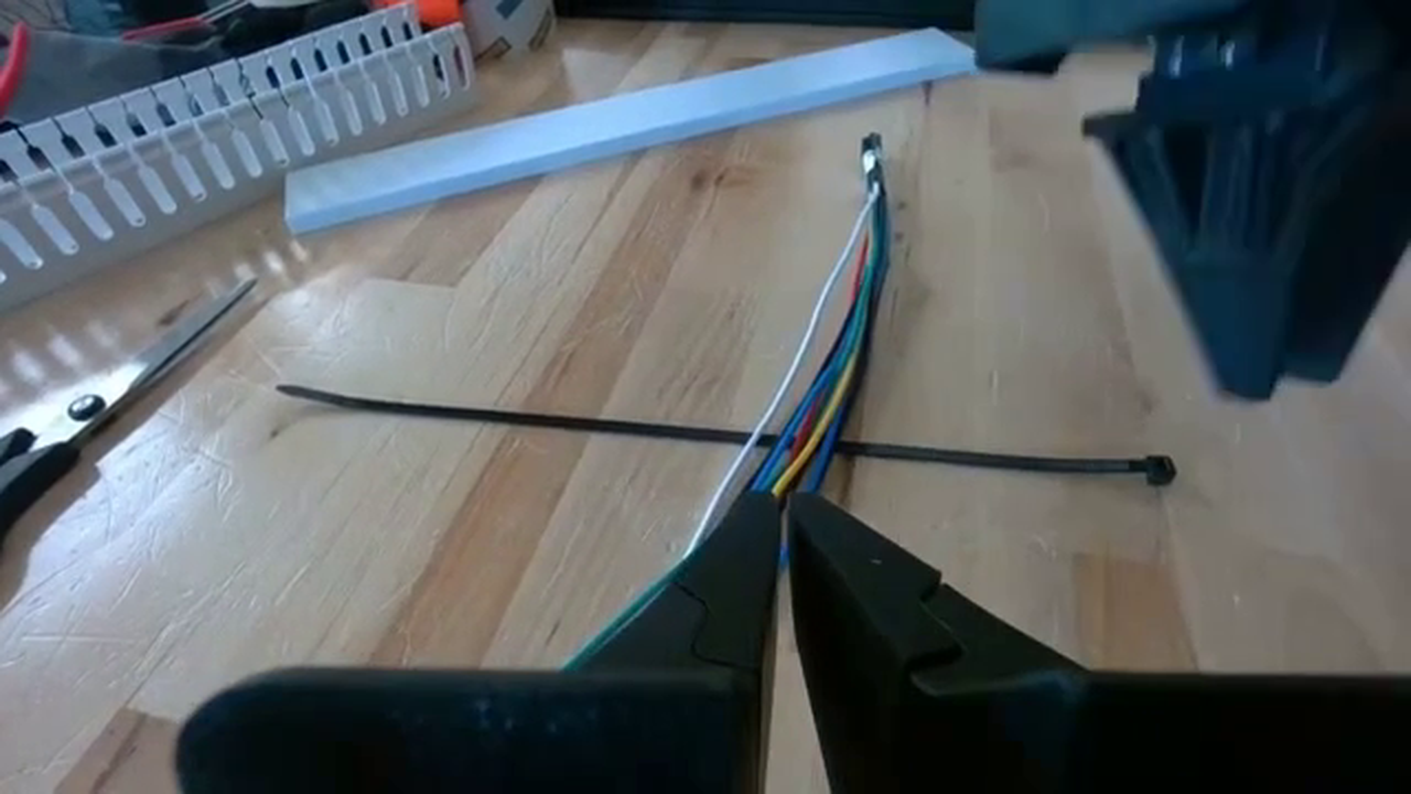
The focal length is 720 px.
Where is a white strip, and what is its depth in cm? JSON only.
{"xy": [400, 177], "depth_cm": 35.9}
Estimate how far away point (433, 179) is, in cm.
35.5
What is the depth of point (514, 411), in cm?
24.9
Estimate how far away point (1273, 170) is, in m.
0.152
